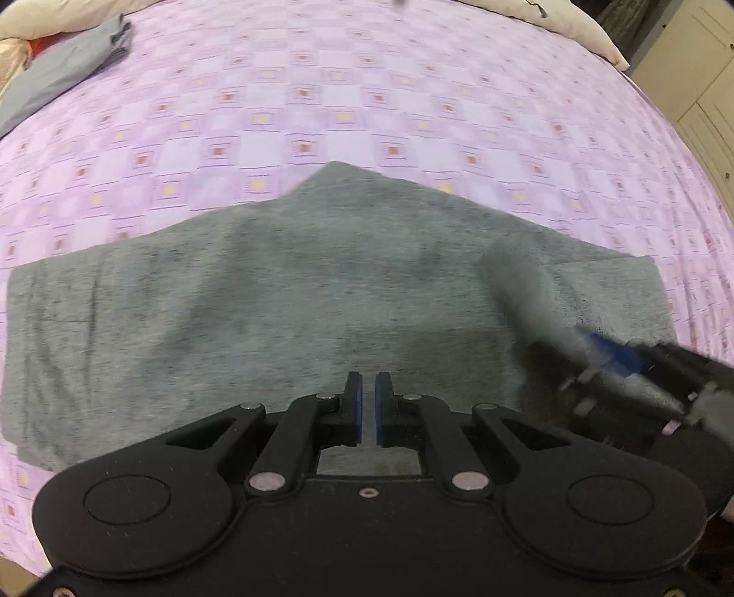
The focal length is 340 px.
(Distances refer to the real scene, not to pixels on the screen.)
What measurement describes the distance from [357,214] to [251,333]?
12.3 cm

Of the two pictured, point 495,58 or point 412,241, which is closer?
point 412,241

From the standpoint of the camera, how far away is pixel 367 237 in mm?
251

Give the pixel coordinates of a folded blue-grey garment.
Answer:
[72,59]

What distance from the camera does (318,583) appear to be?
3.7cm

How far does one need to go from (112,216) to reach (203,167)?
0.322 ft

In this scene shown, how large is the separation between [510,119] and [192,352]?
0.437 metres

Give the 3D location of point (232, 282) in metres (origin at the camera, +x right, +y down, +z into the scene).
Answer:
(-0.089, -0.011, 0.216)

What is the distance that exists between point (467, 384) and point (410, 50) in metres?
0.472

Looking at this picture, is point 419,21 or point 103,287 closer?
point 103,287

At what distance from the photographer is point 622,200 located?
364 mm

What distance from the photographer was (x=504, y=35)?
19.75 inches

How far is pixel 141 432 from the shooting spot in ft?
0.543

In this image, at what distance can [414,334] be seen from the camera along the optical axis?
0.226 m

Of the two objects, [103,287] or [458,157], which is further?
[458,157]

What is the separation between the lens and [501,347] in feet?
0.739

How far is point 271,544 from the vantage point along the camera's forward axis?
0.044 meters

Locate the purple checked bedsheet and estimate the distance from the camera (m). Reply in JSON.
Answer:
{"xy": [367, 105], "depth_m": 0.339}

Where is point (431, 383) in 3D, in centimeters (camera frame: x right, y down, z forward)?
(4.1, 5.4, 21.2)
